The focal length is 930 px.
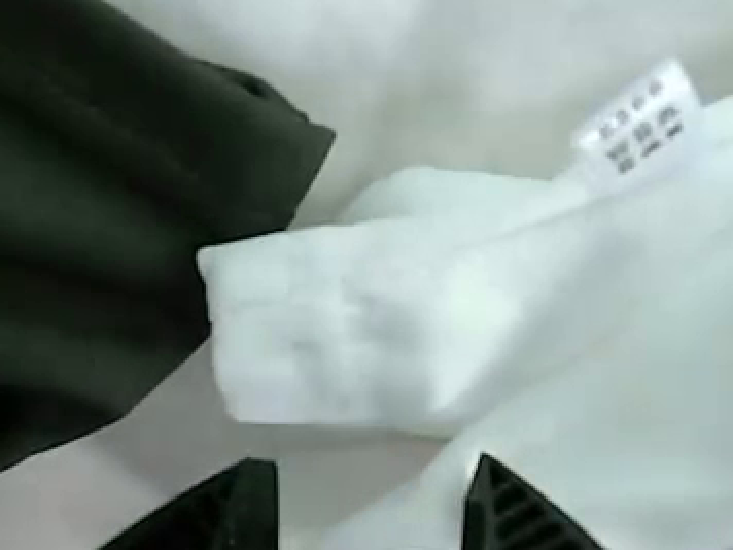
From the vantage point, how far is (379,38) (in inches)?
5.02

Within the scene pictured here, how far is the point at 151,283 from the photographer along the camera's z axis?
0.127 m

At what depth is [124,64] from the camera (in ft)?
0.366

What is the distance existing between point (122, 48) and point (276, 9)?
0.074 ft

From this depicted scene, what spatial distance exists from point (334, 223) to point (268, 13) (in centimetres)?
3.2

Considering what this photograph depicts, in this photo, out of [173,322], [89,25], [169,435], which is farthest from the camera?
[169,435]

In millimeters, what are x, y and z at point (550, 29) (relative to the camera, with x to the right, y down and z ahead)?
(25, -33, 131)

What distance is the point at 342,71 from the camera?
0.129 metres

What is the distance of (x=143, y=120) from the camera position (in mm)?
115

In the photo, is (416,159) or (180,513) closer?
(180,513)

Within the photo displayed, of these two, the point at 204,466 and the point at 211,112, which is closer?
the point at 211,112

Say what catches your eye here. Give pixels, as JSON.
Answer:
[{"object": "white shirt", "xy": [486, 307]}]

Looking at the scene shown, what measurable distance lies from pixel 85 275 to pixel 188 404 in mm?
39

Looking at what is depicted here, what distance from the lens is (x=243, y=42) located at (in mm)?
125

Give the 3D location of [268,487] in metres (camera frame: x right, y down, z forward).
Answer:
(-0.013, 0.029, 0.125)

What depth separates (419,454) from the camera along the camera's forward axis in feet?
0.556

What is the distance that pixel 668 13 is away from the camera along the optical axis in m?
0.132
